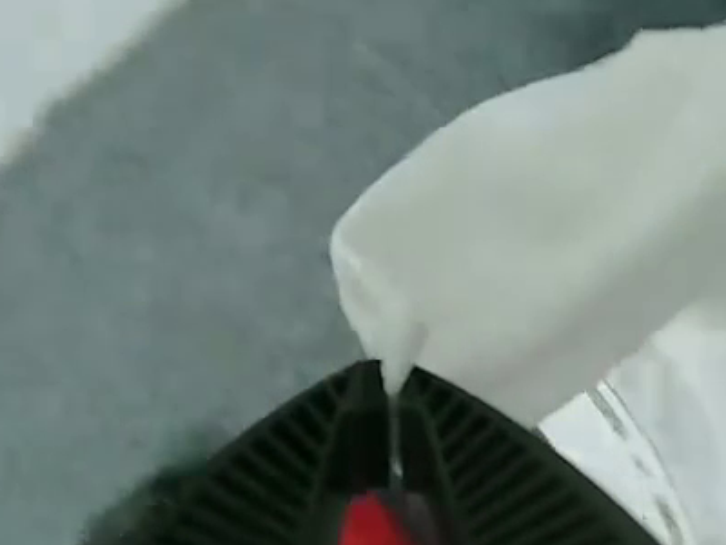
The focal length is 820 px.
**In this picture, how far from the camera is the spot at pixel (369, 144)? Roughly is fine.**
Approx. 31 centimetres.

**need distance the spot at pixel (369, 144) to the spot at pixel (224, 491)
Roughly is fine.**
Approx. 22 centimetres.

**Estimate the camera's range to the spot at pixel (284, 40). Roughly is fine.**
Approx. 33 centimetres.

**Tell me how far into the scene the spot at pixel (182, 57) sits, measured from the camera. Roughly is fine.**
Approx. 35 centimetres.

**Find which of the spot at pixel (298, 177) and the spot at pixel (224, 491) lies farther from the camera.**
The spot at pixel (298, 177).

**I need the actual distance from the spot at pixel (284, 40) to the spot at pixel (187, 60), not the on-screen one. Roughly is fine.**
Approx. 5 centimetres.

